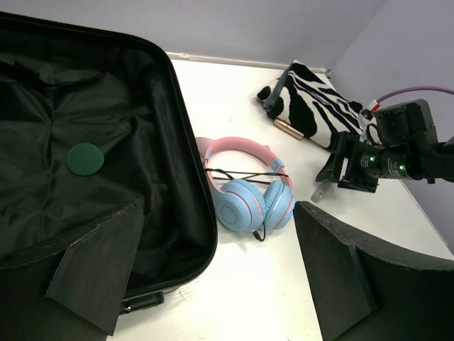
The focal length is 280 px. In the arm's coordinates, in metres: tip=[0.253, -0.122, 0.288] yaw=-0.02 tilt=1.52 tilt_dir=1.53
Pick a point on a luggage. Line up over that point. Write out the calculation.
Luggage: at (85, 142)
Going straight down, the gripper lands at: (159, 286)
Offset right in the image ≈ -0.132 m
Offset up in the image ≈ 0.216 m
Image right, in the arm's axes = (cos(yaw), sin(yaw)) = (cos(-0.02), sin(-0.02)) = (1.000, -0.020)
Image up, in the arm's axes = (-sin(yaw), cos(yaw)) = (0.020, 1.000)
Move = offset right · image right + offset up · image up = -0.132 · (1.000, -0.020) + 0.216 · (0.020, 1.000) = (-0.128, 0.219) m
Target = tip + move = (0.253, -0.122) + (-0.128, 0.219) = (0.125, 0.097) m
Distance to move = √((-0.128)² + 0.219²) = 0.254 m
Lined up to begin with (within 0.02 m)? 0.254 ≥ 0.02, so no
